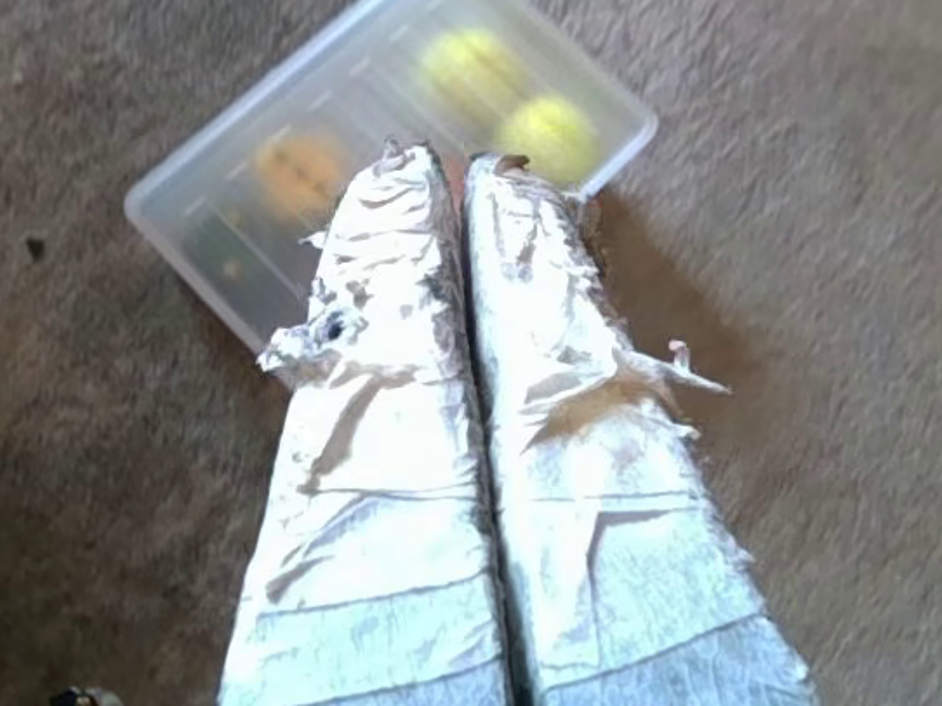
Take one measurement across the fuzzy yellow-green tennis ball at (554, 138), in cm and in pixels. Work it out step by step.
Real size: about 5.9 cm
Edge pixels: (513, 115), (599, 164)
Size in pixels = sqrt((599 - 513)^2 + (164 - 115)^2) = 99 px
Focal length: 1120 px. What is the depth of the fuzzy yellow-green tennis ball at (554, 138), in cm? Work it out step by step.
Distance from the camera = focal length * real size / size in pixels = 1120 * 5.9 / 99 = 66.7 cm
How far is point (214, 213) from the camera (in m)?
0.634
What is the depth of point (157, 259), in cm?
68.5
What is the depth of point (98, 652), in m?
0.615
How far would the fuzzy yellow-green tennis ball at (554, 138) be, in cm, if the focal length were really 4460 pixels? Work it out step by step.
Distance from the camera = focal length * real size / size in pixels = 4460 * 5.9 / 99 = 265.8 cm
